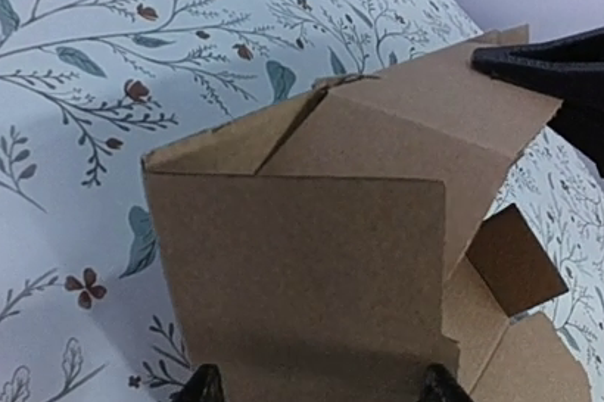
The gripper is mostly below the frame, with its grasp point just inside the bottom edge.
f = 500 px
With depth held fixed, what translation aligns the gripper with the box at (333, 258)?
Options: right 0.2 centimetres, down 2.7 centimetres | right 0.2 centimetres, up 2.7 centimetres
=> right 0.2 centimetres, up 2.7 centimetres
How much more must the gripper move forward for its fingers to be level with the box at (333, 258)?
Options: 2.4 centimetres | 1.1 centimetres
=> 1.1 centimetres
